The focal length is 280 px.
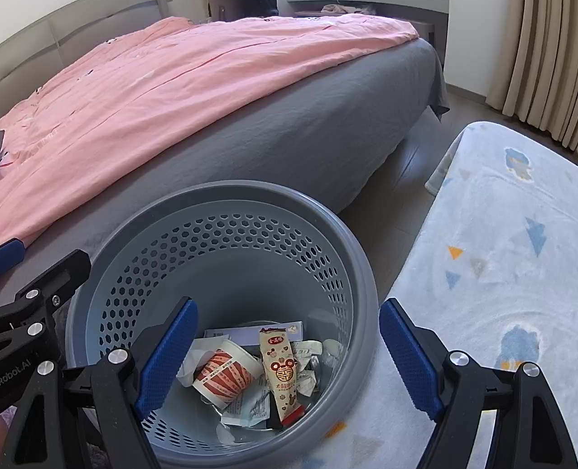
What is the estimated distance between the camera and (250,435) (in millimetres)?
305

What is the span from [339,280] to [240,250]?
0.471ft

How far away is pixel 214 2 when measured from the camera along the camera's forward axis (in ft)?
4.246

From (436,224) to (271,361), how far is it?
24.6 cm

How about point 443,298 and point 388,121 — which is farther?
point 388,121

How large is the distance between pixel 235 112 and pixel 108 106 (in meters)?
0.215

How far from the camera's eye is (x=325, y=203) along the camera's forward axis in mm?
521

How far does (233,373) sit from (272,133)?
319 mm

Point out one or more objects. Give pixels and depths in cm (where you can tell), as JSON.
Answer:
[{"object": "red-and-white paper cup", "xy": [223, 373], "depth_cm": 30.6}, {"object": "long snack wrapper", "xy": [282, 373], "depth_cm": 31.2}, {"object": "patterned light-blue blanket", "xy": [538, 265]}]

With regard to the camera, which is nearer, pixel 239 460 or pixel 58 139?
pixel 239 460

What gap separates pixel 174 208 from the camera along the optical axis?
0.277 metres

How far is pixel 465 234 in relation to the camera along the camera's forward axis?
0.739 feet

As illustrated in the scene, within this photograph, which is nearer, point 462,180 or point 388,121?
point 462,180

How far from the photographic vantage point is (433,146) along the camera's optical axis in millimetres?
1108

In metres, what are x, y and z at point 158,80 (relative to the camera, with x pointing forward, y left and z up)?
(0.368, 0.214, 0.251)

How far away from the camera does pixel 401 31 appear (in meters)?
0.677

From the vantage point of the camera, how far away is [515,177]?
27.2 centimetres

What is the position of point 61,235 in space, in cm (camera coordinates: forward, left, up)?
(24.0, 26.0, -0.3)
